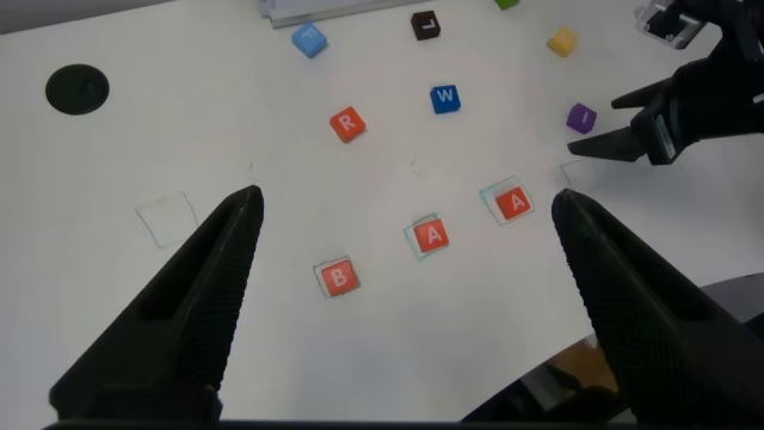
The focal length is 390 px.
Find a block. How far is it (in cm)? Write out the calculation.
Position in the image: (308, 40)
Opposite edges: (299, 29), (320, 51)
Size in the image = √((320 - 299)² + (51 - 29)²) = 30 px
Real size ≈ 3.5 cm
Depth = focal length × real size / size in the image = 390 × 3.5 / 30 = 45.5 cm
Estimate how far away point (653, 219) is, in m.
0.510
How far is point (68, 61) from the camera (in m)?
0.409
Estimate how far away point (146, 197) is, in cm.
39.5
